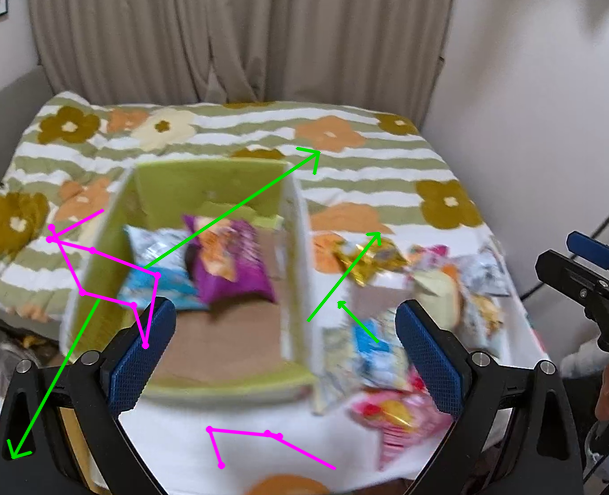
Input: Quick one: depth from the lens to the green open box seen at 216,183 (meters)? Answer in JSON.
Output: {"estimate_m": 0.380}
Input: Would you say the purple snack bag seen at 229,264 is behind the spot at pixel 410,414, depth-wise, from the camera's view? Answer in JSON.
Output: {"estimate": true}
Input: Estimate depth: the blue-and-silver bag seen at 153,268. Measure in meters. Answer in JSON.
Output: {"estimate_m": 0.286}
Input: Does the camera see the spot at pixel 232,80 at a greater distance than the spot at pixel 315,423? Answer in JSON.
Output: {"estimate": true}
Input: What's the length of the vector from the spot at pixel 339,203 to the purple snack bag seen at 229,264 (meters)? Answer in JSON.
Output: {"estimate_m": 0.528}
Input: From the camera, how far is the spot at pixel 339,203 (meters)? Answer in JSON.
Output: {"estimate_m": 0.782}
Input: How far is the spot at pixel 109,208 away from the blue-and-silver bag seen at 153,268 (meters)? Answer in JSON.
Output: {"estimate_m": 0.097}
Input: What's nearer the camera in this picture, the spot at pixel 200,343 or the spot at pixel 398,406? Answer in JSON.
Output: {"estimate": "spot at pixel 398,406"}
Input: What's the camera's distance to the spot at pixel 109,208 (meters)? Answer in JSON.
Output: {"estimate_m": 0.274}
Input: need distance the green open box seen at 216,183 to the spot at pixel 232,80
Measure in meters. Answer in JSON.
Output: {"estimate_m": 0.930}
